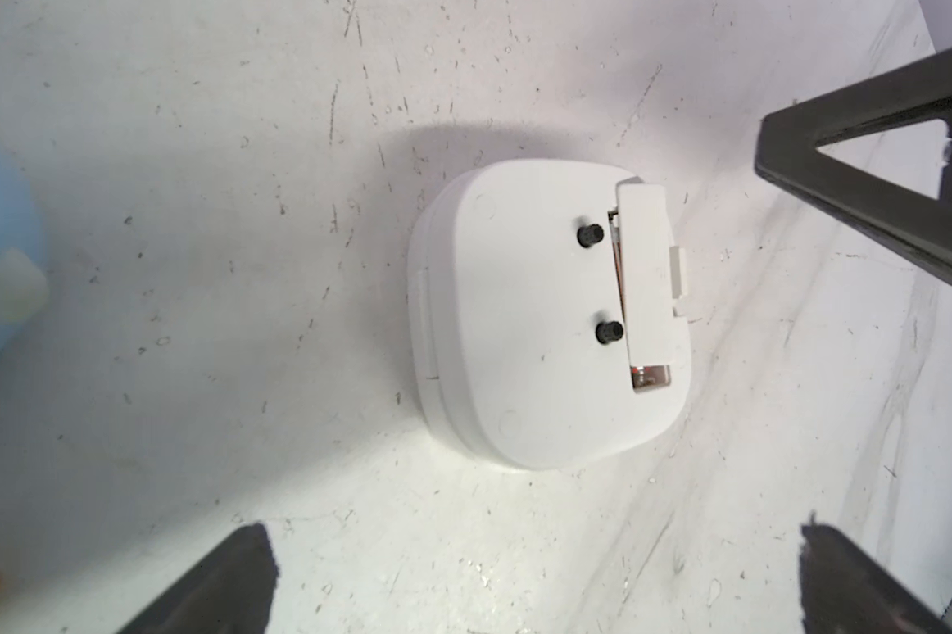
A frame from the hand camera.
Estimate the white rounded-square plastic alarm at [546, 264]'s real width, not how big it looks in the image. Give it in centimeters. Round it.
About 9 centimeters, judging by the image.

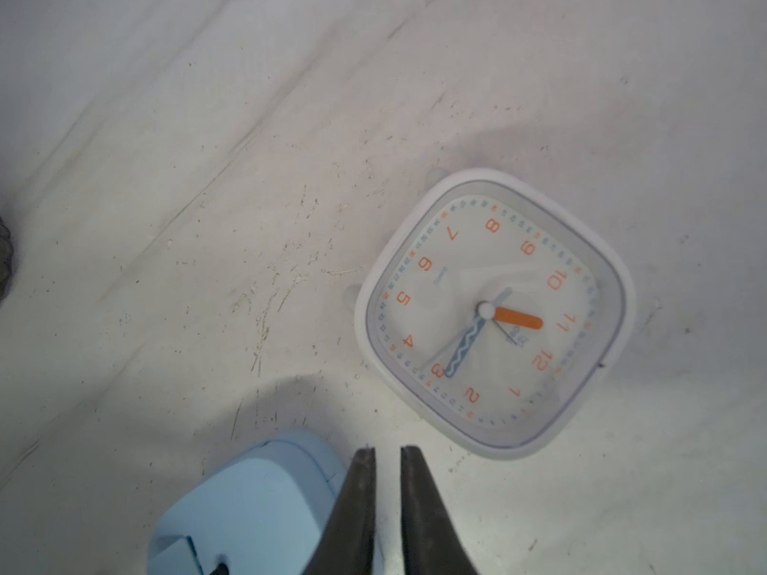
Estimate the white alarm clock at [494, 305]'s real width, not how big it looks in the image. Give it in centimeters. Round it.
About 9 centimeters, judging by the image.

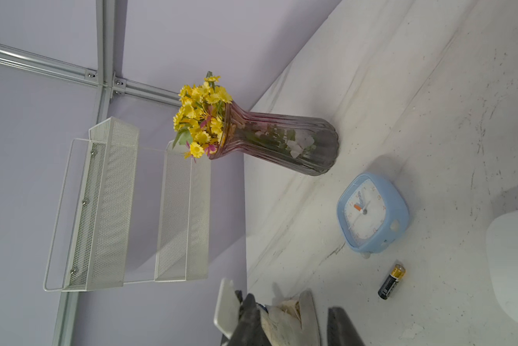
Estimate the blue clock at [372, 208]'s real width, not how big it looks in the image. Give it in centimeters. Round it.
About 10 centimeters, judging by the image.

